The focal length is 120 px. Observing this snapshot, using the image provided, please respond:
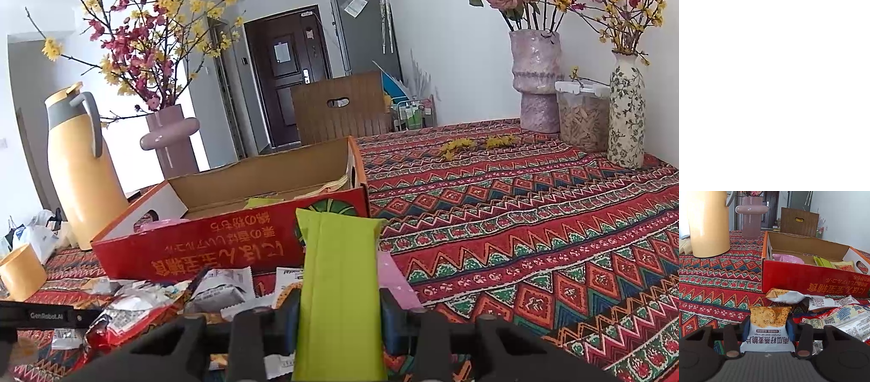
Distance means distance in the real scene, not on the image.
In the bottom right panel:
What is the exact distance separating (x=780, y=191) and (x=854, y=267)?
474.4 cm

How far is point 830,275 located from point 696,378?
0.23 meters

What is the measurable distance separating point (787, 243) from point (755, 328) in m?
0.34

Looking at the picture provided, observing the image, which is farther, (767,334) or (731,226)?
(731,226)

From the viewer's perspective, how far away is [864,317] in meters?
0.12

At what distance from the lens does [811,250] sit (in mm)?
406

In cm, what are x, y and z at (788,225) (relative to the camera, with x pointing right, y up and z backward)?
(14.9, 62.4, -112.8)

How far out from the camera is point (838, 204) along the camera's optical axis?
50.00 inches

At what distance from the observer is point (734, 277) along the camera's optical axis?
260mm

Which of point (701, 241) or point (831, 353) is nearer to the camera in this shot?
point (831, 353)

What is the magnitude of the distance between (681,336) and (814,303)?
204 millimetres

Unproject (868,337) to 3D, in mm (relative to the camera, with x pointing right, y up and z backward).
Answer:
(108, -56, -99)

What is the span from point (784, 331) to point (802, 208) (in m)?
3.23

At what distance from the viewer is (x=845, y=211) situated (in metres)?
1.15

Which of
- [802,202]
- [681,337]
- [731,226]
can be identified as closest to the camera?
[681,337]

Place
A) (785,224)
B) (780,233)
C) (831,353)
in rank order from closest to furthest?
(831,353)
(780,233)
(785,224)

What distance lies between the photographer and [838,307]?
15.7 centimetres

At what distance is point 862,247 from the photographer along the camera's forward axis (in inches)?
36.75

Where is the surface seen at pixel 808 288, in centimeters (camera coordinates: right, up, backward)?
(6.5, -0.5, -22.6)

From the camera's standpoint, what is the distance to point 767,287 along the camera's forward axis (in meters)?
0.22

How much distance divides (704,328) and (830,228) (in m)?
2.04

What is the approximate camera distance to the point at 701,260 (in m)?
0.32

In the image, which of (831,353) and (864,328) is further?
(864,328)
